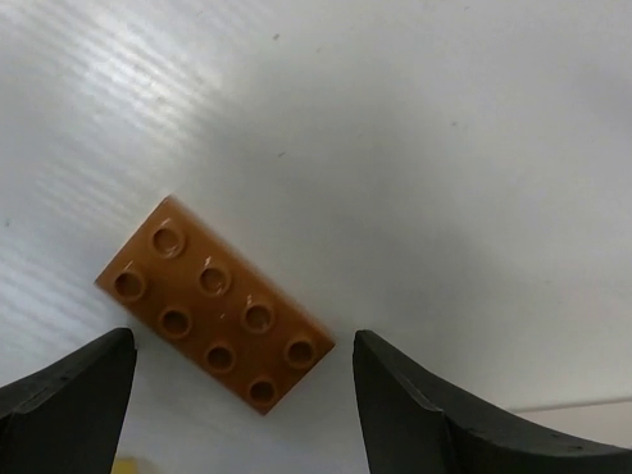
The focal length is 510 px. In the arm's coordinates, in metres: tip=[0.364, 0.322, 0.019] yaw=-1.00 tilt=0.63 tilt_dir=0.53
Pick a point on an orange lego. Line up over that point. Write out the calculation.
Orange lego: pixel (177, 276)
Where the gripper would land: (241, 340)
Error right in the picture ≈ -0.018 m
Error up in the picture ≈ 0.021 m
Picture right, in the arm's axes = (cos(yaw), sin(yaw)) = (cos(-1.00), sin(-1.00)) = (0.540, -0.841)
Picture up, in the arm's axes = (-sin(yaw), cos(yaw)) = (0.841, 0.540)
Move = error right × picture right + error up × picture up = -0.018 × (0.540, -0.841) + 0.021 × (0.841, 0.540) = (0.008, 0.026) m
New position = tip + move = (0.364, 0.322) + (0.008, 0.026) = (0.372, 0.348) m
Distance to move = √(0.008² + 0.026²) = 0.027 m
Lined up before moving (within 0.02 m)? 0.027 ≥ 0.02, so no
